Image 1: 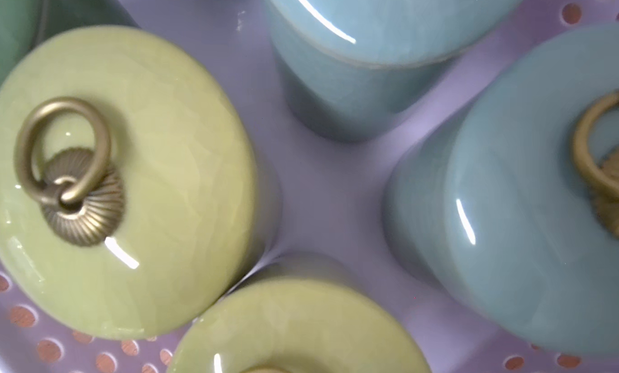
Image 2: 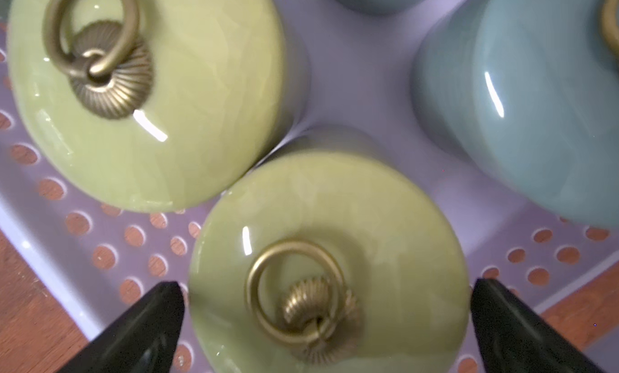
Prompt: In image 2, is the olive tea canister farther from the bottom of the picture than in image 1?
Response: yes

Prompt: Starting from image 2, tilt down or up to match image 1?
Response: up

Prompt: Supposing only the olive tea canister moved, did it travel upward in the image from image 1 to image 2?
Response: yes

